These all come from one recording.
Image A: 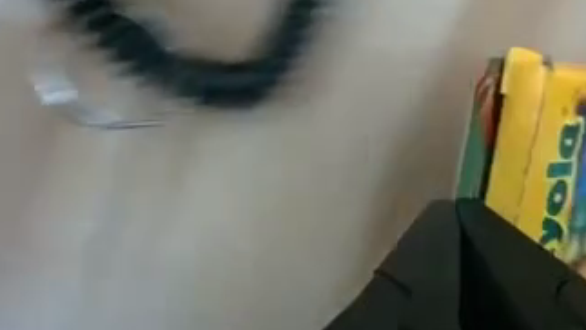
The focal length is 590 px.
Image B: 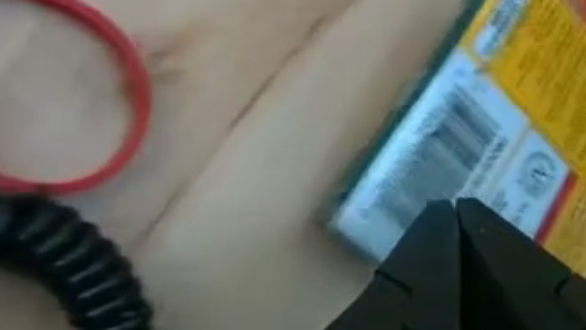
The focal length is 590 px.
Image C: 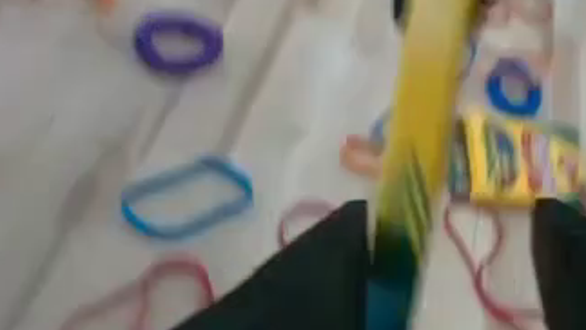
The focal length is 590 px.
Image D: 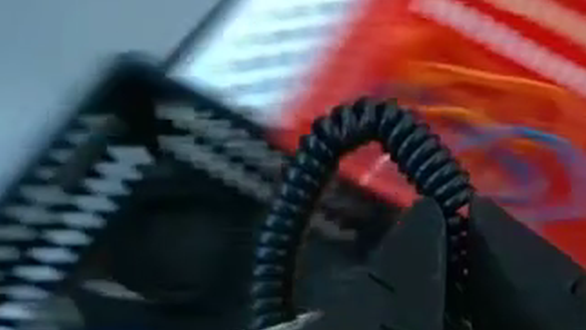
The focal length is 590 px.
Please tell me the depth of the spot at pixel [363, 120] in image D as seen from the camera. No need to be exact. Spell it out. one hundred nine millimetres
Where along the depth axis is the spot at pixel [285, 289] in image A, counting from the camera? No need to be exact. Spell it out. one hundred forty-five millimetres
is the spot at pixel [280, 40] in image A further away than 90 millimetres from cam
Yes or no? yes
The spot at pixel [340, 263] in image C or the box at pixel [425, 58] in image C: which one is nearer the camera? the spot at pixel [340, 263] in image C
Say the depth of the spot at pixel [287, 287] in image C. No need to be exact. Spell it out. seventy-two millimetres
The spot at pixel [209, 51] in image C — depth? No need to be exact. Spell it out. four hundred six millimetres
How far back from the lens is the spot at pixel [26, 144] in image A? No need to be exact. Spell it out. one hundred twenty millimetres
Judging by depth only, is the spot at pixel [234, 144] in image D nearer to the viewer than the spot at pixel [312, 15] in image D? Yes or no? yes
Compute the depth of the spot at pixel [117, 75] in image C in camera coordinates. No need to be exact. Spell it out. three hundred eighty-seven millimetres
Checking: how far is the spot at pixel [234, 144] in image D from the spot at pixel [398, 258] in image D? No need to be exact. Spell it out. one hundred thirty-three millimetres
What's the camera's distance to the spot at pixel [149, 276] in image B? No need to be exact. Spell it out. one hundred millimetres
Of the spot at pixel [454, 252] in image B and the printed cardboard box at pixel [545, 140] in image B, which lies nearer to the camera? the spot at pixel [454, 252] in image B
